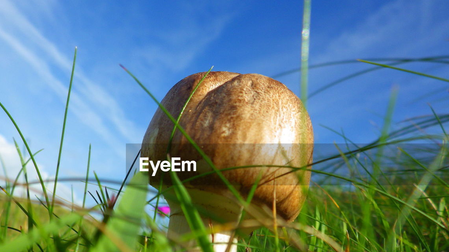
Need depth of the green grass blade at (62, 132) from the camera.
4.8 in
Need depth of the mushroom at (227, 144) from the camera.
4.5 in
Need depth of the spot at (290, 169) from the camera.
4.7 in
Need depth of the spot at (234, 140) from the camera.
4.6 in
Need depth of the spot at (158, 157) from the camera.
5.0 in
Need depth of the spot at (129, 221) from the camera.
3.0 in
